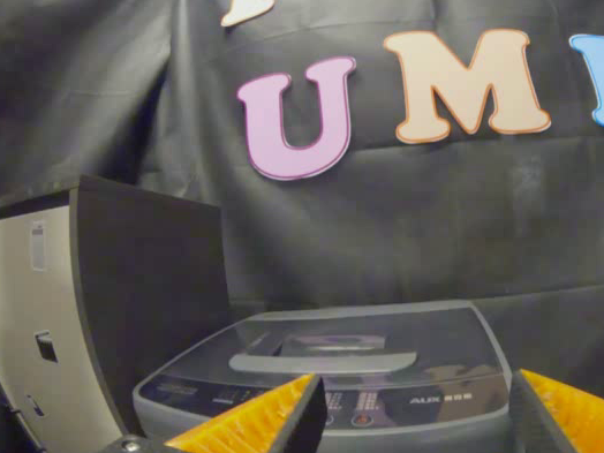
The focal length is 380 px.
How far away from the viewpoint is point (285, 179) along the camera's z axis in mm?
842

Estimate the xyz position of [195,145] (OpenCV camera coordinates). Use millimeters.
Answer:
(-291, -234, 949)

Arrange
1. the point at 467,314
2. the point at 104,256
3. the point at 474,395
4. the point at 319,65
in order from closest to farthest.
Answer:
the point at 474,395
the point at 104,256
the point at 467,314
the point at 319,65

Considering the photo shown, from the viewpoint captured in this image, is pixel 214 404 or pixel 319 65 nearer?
pixel 214 404

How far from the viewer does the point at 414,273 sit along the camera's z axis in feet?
2.381

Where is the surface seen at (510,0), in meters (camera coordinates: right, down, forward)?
(0.459, -0.662, 0.674)

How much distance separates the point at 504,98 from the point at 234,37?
757mm

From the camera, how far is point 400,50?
738mm

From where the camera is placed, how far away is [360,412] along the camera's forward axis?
257 mm

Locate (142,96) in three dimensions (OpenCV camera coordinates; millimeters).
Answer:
(-462, -386, 909)

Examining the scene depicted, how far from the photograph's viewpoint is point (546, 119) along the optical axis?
630 millimetres

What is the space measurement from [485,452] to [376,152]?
2.197ft

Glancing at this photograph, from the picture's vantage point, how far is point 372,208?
30.00 inches

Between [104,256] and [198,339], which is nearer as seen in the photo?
[104,256]

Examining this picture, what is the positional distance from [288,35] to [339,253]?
2.119 feet

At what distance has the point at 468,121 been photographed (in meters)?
0.681

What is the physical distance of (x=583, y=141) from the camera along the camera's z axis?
612 mm

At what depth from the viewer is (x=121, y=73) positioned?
84.5 cm

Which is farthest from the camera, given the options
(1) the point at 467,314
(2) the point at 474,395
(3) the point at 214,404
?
(1) the point at 467,314

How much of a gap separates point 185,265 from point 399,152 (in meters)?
0.490

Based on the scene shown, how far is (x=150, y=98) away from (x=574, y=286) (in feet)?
3.835

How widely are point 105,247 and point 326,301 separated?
537 millimetres
